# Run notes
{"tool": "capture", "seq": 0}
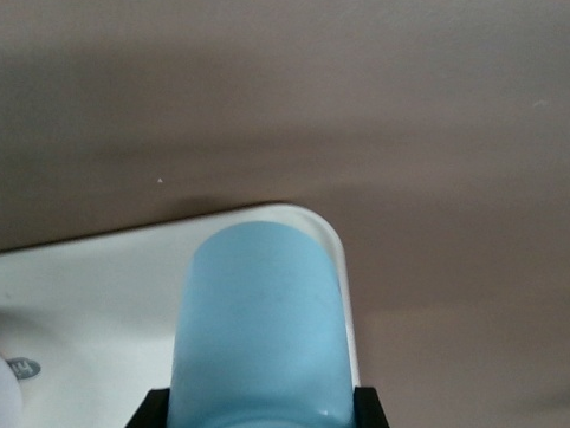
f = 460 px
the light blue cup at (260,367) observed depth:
0.133 m
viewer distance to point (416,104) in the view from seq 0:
0.237 m
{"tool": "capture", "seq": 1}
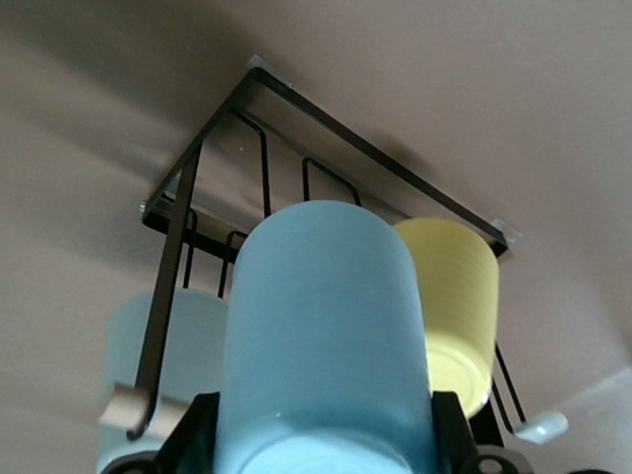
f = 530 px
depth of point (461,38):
0.289 m
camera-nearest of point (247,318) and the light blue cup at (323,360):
the light blue cup at (323,360)
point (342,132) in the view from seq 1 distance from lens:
0.329 m
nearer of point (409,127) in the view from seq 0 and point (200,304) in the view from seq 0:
point (200,304) in the view from seq 0
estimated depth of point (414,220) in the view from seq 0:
0.260 m
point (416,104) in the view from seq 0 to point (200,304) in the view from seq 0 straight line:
0.150 m
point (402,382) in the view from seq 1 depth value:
0.141 m
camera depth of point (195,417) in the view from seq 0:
0.125 m
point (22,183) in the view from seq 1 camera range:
0.341 m
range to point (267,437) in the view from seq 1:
0.129 m
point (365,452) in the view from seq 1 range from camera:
0.129 m
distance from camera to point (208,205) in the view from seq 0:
0.246 m
